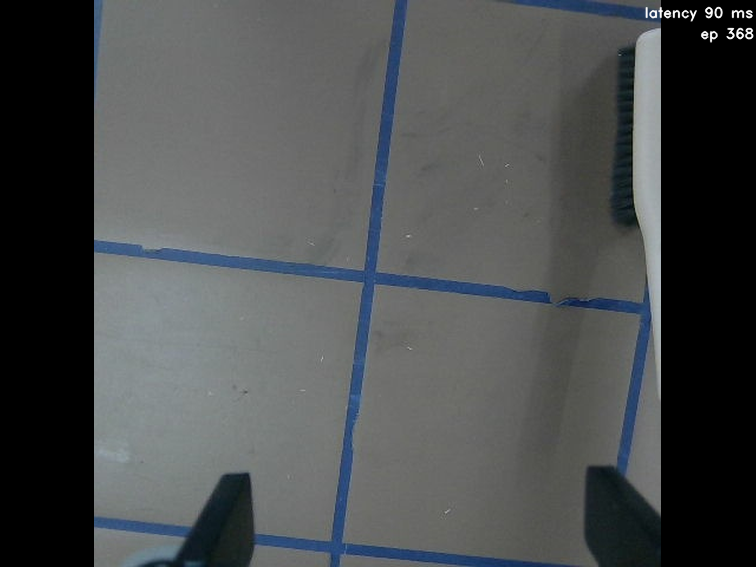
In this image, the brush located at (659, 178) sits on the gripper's right.
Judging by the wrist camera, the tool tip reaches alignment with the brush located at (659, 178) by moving up.
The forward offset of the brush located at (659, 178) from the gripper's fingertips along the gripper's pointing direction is 256 mm.
